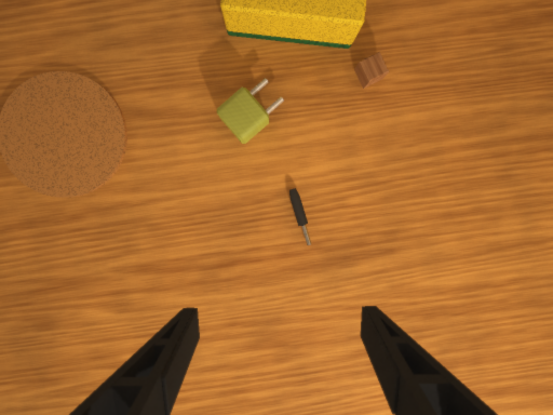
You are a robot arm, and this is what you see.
please estimate depth for the charger located at (246, 112)
(A) 9.2 inches
(B) 6.0 inches
-> A
What's the depth of the coaster located at (62, 134) in this frame?
(A) 4.6 inches
(B) 9.8 inches
(C) 45.6 inches
(D) 21.2 inches
-> B
At what distance from the camera does the block located at (371, 69) appear?
(A) 16.0 inches
(B) 9.5 inches
-> B
Between the point at (265, 12) and the point at (83, 212), which is nearer the lens?
(A) the point at (265, 12)
(B) the point at (83, 212)
-> A
Tell me how far into the scene the plug located at (299, 213) sits, measured from the camera.
(A) 5.5 inches
(B) 10.0 inches
-> B
Camera-to-point at (147, 204) range?
(A) 10.2 inches
(B) 4.8 inches
(C) 21.7 inches
-> A
